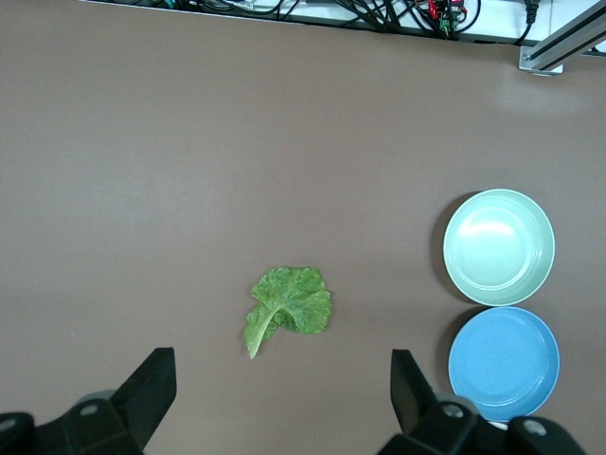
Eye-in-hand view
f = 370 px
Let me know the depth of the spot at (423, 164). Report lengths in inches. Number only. 24.9
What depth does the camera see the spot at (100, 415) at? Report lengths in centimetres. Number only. 10.3
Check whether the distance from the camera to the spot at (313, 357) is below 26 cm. No.
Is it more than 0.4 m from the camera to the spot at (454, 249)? Yes.
